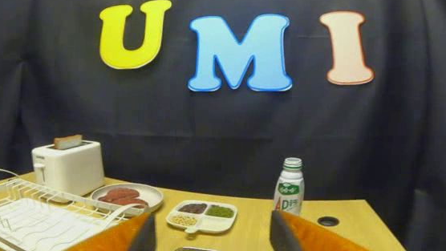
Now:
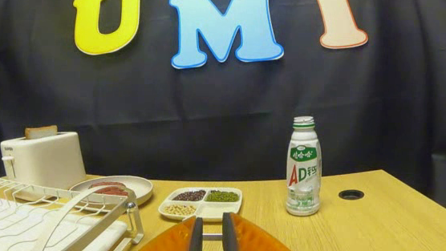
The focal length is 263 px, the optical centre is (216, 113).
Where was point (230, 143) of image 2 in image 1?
[234, 161]
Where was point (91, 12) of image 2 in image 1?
[116, 26]
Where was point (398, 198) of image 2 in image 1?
[366, 229]
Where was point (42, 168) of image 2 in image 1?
[69, 176]
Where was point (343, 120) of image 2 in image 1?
[337, 152]
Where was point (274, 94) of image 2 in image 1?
[279, 122]
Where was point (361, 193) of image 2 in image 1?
[337, 221]
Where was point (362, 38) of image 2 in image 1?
[368, 75]
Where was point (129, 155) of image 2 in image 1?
[144, 164]
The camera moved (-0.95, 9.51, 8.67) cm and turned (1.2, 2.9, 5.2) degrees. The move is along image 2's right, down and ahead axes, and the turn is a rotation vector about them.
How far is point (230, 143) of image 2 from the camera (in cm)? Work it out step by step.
Match in image 1: (234, 161)
Lens distortion: too large to triangulate
Depth by eye ≈ 77.7 cm
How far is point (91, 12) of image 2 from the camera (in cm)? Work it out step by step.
Match in image 1: (116, 26)
Lens distortion: too large to triangulate
Depth by eye ≈ 81.0 cm
